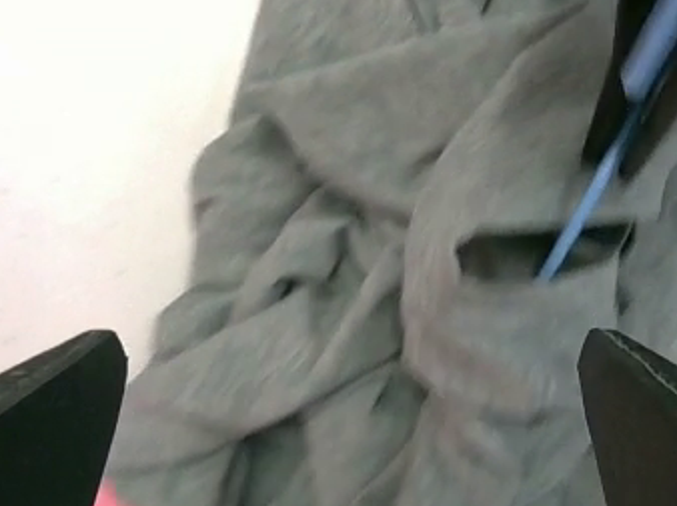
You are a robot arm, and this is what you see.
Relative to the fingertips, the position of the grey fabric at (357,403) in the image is lower.
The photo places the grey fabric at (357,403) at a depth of 0.265 m.
